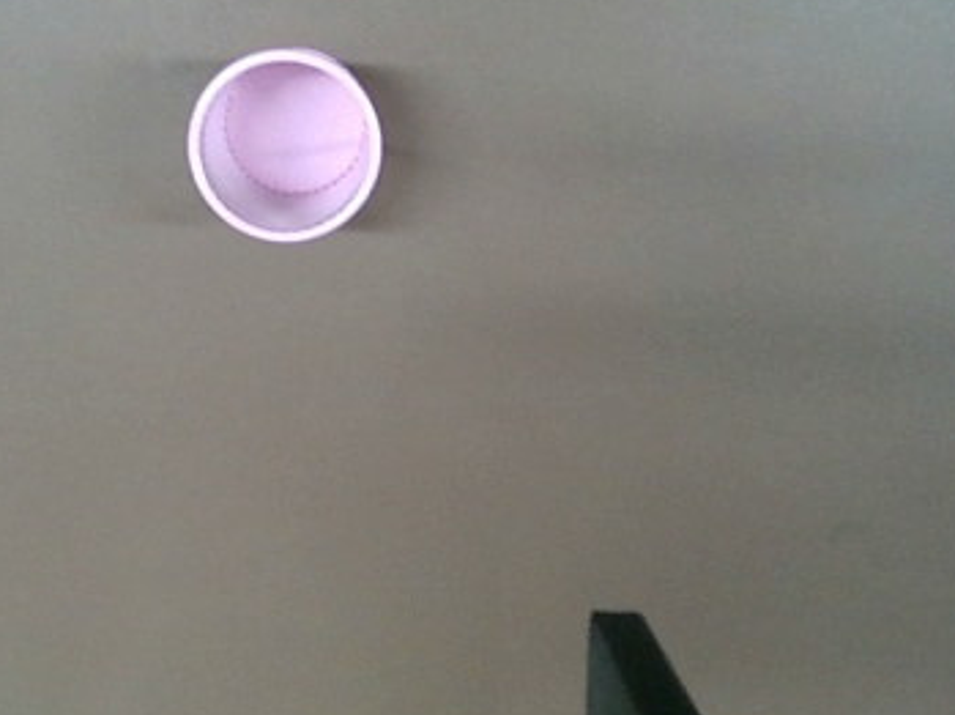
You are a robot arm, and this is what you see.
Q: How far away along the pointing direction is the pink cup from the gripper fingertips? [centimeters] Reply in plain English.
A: About 43.3 cm.
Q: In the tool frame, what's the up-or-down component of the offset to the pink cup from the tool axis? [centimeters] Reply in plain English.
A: Estimate: 9.8 cm up.
